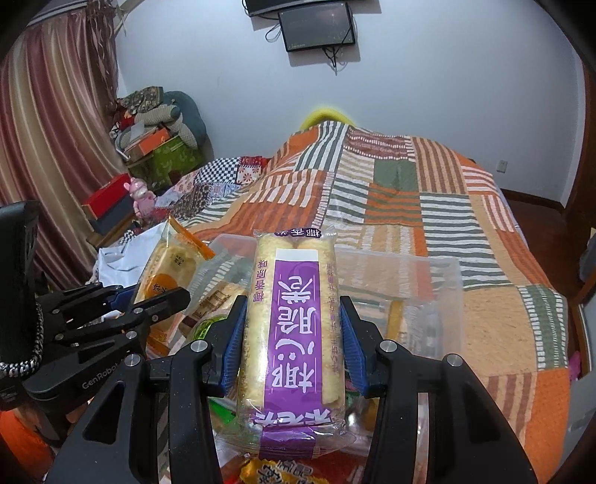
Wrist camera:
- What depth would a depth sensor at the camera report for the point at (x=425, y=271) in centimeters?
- approximately 17.5 centimetres
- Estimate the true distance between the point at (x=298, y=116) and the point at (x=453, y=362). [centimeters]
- approximately 150.9 centimetres
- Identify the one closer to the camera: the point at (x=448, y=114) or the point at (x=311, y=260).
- the point at (x=311, y=260)
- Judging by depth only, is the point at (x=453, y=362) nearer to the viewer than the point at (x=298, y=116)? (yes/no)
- yes
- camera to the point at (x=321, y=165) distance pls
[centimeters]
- approximately 49.2 centimetres
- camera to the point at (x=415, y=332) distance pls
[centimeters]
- approximately 16.1 centimetres
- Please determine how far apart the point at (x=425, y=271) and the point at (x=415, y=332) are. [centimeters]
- approximately 5.3 centimetres
